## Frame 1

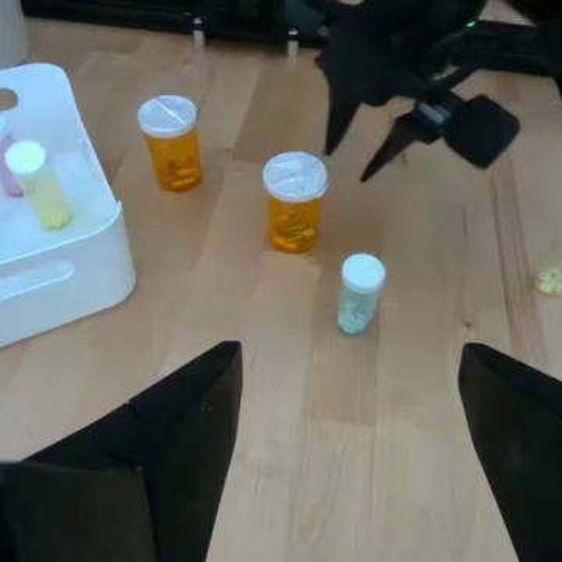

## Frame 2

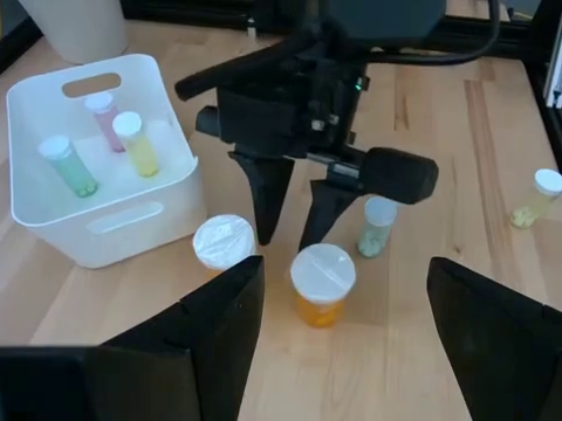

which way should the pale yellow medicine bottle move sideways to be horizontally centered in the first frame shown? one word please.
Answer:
right
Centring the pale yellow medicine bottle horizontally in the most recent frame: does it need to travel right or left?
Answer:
left
